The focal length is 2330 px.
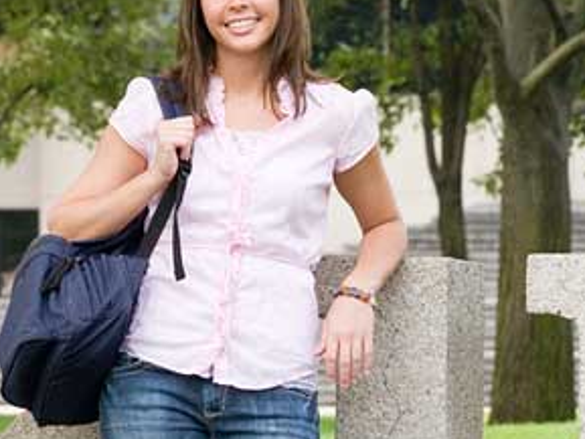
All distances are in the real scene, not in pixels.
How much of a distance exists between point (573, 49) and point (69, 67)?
9096 mm

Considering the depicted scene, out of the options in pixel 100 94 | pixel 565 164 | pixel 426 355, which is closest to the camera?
pixel 426 355

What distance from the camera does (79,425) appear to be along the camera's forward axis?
552 cm

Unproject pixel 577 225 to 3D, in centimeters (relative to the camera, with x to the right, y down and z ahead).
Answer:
(416, 9, 3405)

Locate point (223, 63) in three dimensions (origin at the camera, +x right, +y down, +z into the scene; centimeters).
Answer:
(-15, -33, 492)

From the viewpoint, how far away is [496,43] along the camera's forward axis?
54.7 ft

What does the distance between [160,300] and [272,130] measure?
431 mm

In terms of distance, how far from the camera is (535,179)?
16820 millimetres

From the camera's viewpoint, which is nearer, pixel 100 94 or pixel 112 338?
pixel 112 338

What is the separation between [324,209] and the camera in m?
4.93

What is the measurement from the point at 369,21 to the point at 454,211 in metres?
6.45

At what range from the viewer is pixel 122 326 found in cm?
471

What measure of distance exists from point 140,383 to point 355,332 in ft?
1.63

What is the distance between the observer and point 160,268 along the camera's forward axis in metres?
4.79

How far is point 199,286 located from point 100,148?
40 cm

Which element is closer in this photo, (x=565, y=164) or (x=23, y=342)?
(x=23, y=342)

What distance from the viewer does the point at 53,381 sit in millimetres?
4812

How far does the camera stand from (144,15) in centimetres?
2465

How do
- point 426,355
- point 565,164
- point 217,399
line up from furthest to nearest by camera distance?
point 565,164 > point 426,355 > point 217,399

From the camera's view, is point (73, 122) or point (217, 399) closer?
point (217, 399)

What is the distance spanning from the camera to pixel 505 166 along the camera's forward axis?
16.9 metres

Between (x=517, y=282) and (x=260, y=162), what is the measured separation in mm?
12035

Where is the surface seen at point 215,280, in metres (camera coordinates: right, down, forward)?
(-0.16, 0.12, 4.73)
